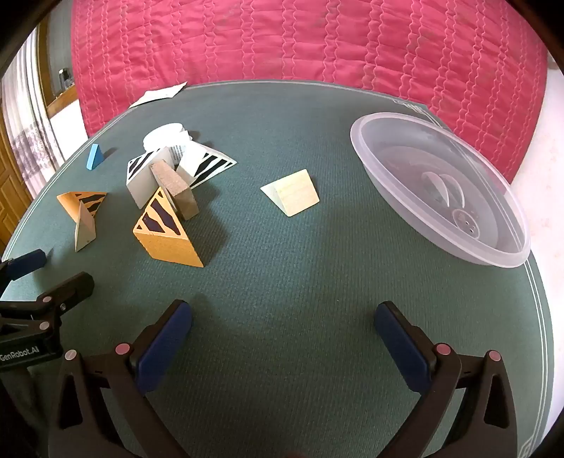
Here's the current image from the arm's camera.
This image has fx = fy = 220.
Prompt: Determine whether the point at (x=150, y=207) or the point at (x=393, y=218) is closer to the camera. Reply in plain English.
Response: Looks like the point at (x=150, y=207).

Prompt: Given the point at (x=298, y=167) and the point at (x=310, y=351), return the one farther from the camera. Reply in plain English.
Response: The point at (x=298, y=167) is more distant.

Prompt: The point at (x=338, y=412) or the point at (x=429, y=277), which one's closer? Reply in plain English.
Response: Pretty sure it's the point at (x=338, y=412).

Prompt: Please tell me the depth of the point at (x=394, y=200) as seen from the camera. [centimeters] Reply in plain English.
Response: Estimated at 13.3 cm.

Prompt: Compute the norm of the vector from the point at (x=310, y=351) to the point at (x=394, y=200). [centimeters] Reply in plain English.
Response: approx 10.9 cm

